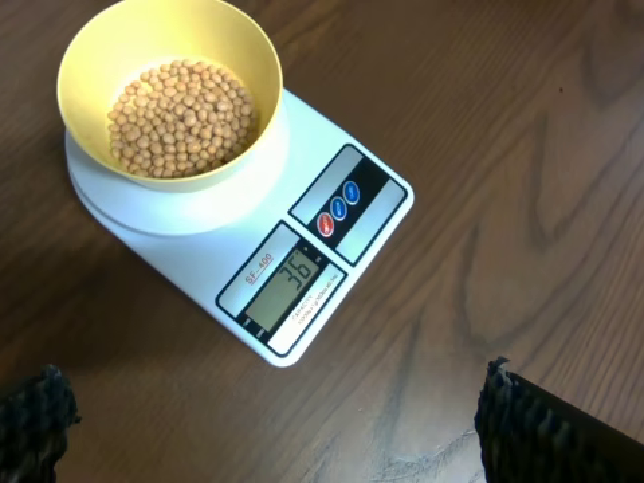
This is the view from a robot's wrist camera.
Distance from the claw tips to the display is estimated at 179 millimeters.
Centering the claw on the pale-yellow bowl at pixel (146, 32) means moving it 80 millimeters left and 71 millimeters up.
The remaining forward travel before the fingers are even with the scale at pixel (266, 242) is 176 millimeters.
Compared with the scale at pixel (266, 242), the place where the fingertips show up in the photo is lower.
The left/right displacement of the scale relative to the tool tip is 8 millimeters left.
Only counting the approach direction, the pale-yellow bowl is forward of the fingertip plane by 221 millimeters.
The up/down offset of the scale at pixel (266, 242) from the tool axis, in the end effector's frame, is 49 millimeters down.
